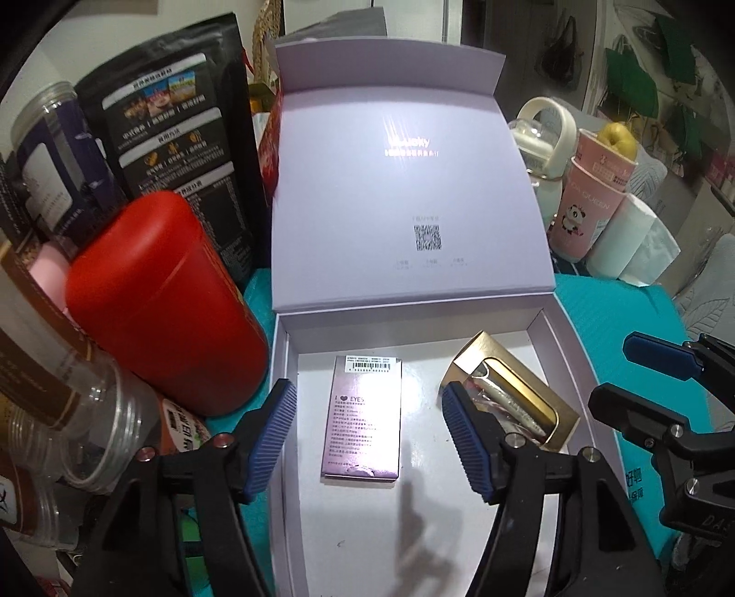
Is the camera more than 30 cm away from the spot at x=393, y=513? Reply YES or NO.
NO.
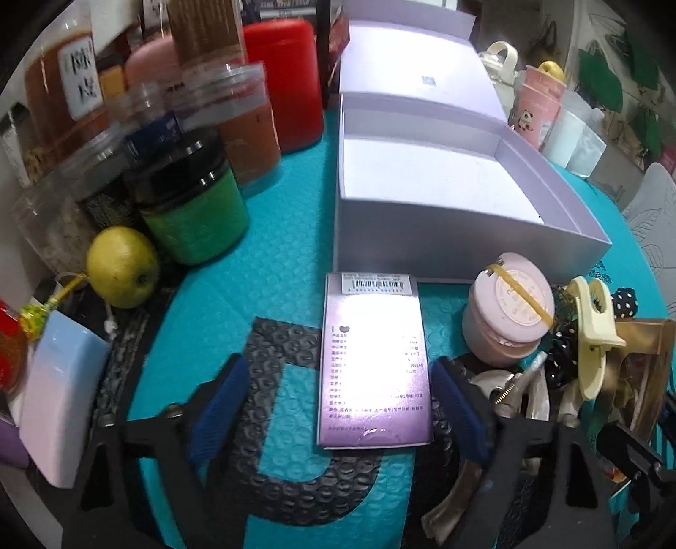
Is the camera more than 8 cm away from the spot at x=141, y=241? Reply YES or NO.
YES.
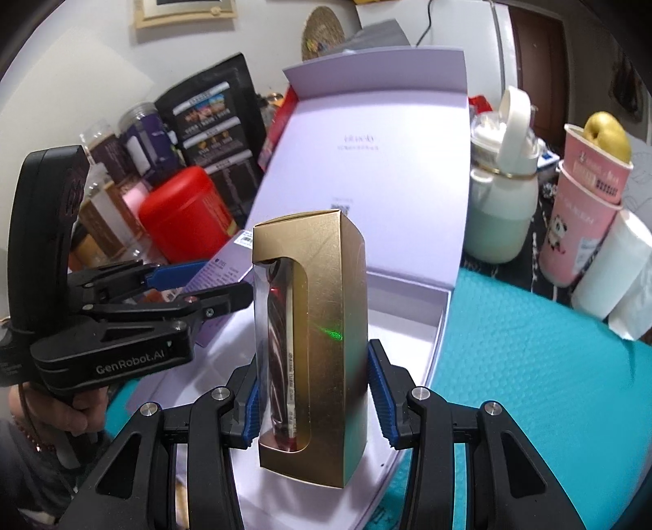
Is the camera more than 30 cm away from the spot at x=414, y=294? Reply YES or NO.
NO.
